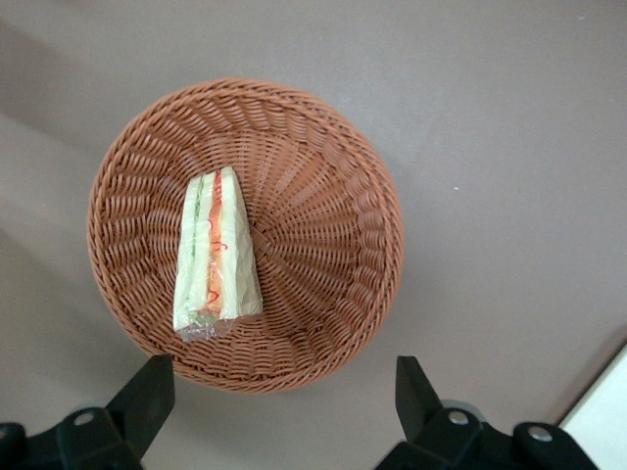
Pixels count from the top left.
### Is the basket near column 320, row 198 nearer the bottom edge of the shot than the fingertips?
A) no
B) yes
A)

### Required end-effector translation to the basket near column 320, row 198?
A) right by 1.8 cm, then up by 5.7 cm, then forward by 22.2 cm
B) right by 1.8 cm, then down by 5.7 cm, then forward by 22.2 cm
A)

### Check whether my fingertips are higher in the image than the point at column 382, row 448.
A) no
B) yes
B)

